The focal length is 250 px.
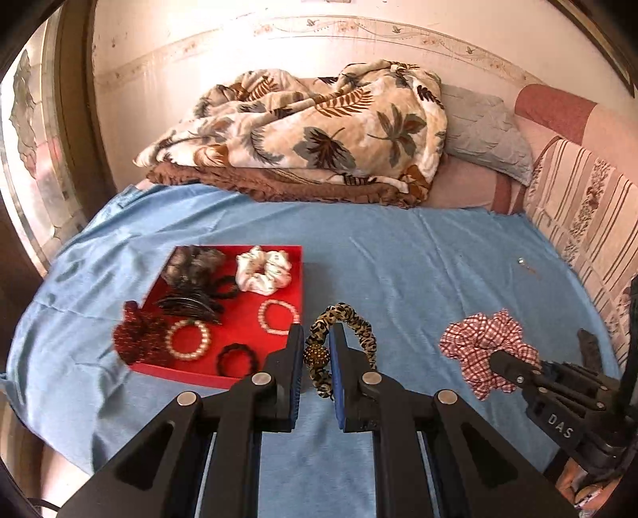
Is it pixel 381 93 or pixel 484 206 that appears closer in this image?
pixel 381 93

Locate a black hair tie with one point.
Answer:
[238, 358]

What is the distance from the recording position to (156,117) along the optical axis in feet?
2.386

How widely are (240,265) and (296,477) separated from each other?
0.286 m

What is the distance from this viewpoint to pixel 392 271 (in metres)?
0.416

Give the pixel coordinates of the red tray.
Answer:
[297, 279]

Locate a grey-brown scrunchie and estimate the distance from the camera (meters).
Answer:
(191, 265), 0.330 meters

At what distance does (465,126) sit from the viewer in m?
0.495

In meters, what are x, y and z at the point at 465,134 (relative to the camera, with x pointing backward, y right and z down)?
(-0.493, 0.395, -0.356)

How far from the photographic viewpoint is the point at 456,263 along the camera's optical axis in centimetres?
43.4

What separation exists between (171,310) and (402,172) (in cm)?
60.2

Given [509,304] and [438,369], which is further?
[509,304]

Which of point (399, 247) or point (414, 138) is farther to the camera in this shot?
point (414, 138)

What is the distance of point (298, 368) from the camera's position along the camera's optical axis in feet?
0.299

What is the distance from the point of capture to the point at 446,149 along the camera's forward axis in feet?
1.721

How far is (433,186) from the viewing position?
604 mm

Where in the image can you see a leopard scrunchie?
[349, 319]

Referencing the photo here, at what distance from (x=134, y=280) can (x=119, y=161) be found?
932 millimetres

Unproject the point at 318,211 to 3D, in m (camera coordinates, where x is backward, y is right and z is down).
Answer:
(-0.566, 0.002, -0.133)

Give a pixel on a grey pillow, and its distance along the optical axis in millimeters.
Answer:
(487, 131), 494 millimeters

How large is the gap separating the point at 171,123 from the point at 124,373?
3.189ft

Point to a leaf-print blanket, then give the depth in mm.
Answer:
[319,131], 497 mm

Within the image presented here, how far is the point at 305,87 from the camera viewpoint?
641 mm
